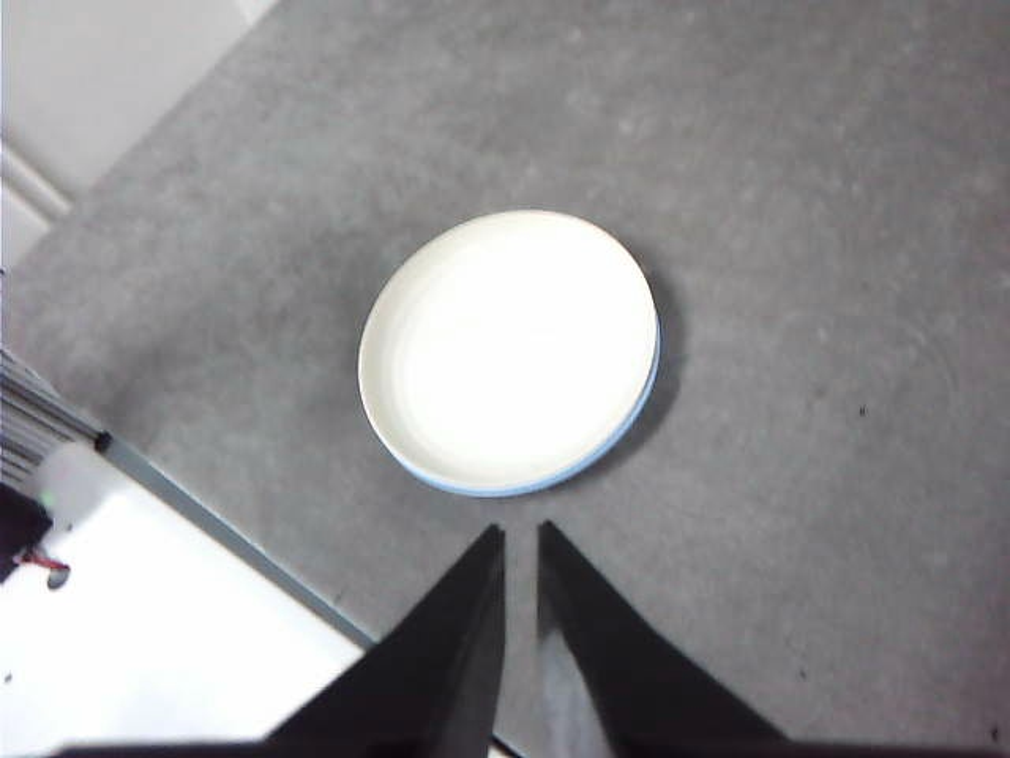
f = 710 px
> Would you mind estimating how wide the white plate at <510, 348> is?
Measured across, the white plate at <510, 348> comes to 20.1 centimetres.
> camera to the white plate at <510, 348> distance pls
The camera sees the white plate at <510, 348> at a depth of 48.7 centimetres.
